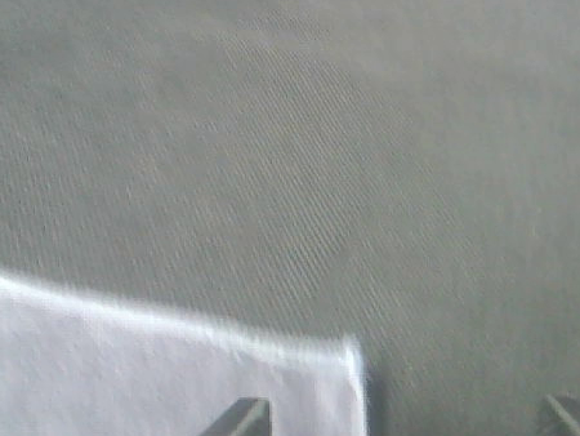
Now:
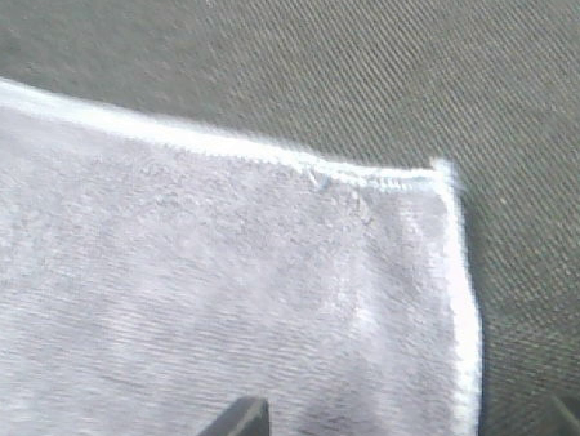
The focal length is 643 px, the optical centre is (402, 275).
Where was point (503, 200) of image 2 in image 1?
[404, 383]
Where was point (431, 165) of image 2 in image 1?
[340, 346]
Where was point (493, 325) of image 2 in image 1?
out of view
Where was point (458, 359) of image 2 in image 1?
out of view
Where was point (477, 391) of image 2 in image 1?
out of view
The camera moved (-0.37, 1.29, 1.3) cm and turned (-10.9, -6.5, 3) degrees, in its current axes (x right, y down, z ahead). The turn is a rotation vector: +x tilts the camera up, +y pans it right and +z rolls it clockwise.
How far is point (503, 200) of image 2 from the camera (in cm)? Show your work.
Same point in image 1: (404, 383)
Lens distortion: small
Corrected for the turn = (404, 383) rotated by (10.9, 6.5, -3) degrees = (479, 258)
Parallax in y = 258 - 200 = 58 px
Pixels from centre = 258 - 275 = -17 px
Depth = (focal length * move down - pixels from centre * move ahead) / parallax = (643 * 1.29 - (-17) * 1.3) / 58 = (829.47 - (-22.1)) / 58 = 851.57 / 58 = 14.7 cm
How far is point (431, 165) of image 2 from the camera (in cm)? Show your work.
Same point in image 1: (340, 346)
Lens distortion: small
Corrected for the turn = (340, 346) rotated by (10.9, 6.5, -3) degrees = (414, 224)
Parallax in y = 224 - 165 = 59 px
Pixels from centre = 224 - 275 = -51 px
Depth = (focal length * move down - pixels from centre * move ahead) / parallax = (643 * 1.29 - (-51) * 1.3) / 59 = (829.47 - (-66.3)) / 59 = 895.77 / 59 = 15.2 cm
